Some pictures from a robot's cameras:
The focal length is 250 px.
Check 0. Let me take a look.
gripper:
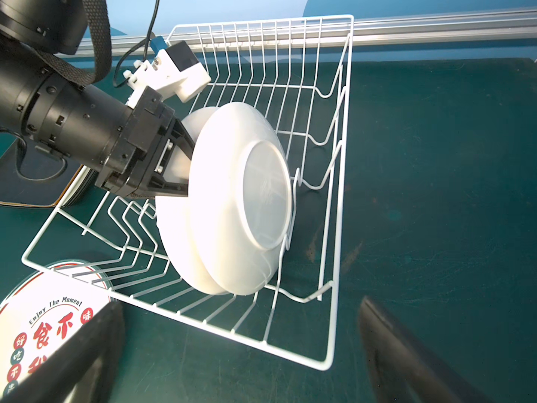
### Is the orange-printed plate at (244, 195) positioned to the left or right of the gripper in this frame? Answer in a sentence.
It's right for the orange-printed plate at (244, 195).

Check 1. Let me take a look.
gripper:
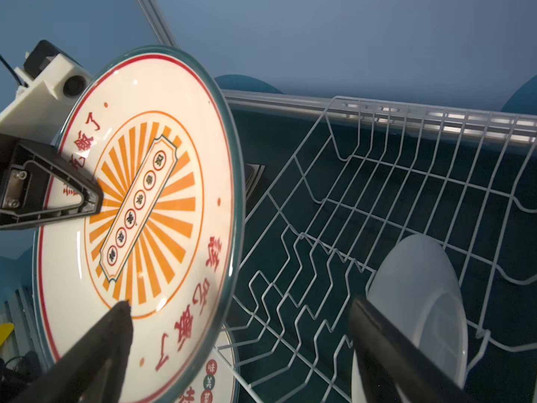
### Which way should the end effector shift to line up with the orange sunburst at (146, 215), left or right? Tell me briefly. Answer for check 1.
From what I can see, left.

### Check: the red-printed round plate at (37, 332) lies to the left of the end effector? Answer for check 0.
yes

